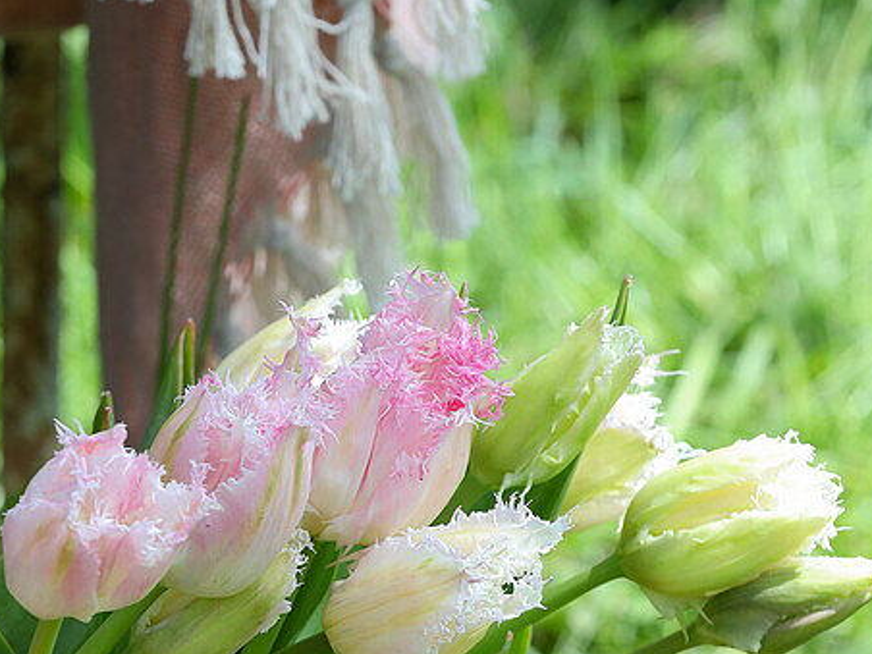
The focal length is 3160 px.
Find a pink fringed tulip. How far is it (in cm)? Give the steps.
Position in the image: (402, 413)
Edges: (346, 545), (452, 286)
Apparent size = √((452 − 346)² + (545 − 286)²) = 280 px
True size ≈ 7.0 cm
Depth = focal length × true size / apparent size = 3160 × 7.0 / 280 = 79.0 cm
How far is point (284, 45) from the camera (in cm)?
102.6
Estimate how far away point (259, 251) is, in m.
1.148
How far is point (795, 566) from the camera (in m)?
0.844
